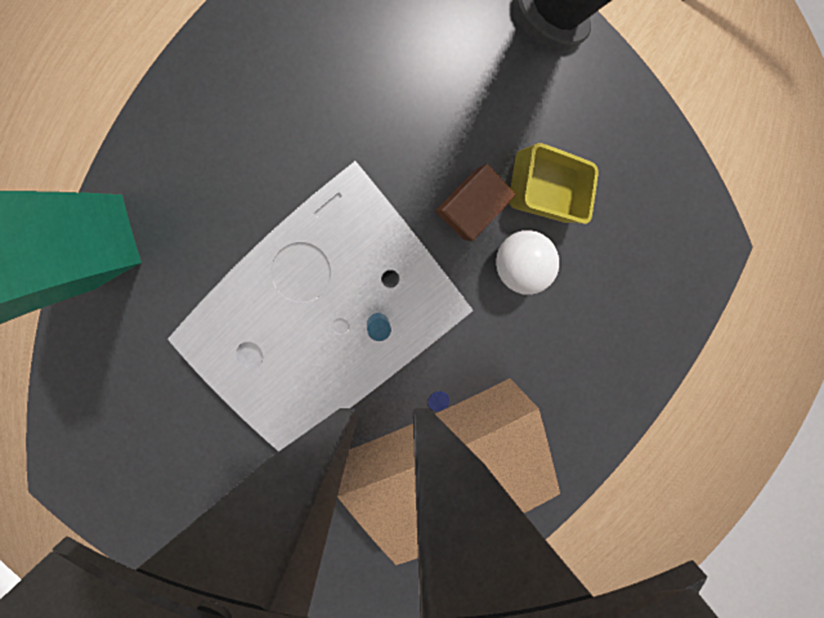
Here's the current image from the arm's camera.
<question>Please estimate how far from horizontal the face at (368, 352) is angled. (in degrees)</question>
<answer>0</answer>
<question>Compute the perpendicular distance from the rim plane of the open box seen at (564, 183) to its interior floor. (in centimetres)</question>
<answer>3.2</answer>
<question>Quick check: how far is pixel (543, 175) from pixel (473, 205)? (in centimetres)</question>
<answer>9.3</answer>
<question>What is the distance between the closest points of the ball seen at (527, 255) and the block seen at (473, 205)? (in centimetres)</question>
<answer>2.2</answer>
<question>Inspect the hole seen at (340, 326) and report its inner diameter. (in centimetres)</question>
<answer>1.3</answer>
